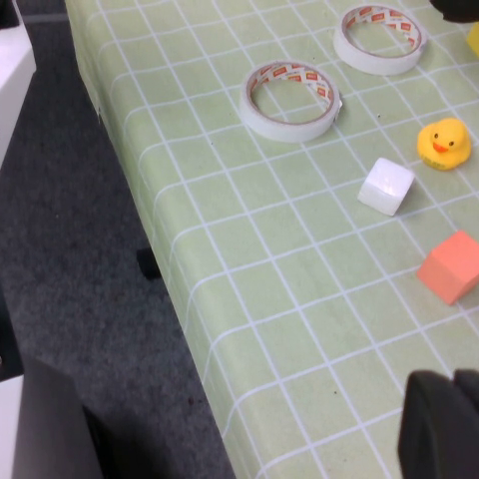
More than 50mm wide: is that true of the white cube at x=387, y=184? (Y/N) N
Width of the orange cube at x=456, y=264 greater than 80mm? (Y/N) N
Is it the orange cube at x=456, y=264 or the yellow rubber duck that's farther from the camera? The yellow rubber duck
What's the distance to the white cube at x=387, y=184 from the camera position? Approx. 509mm
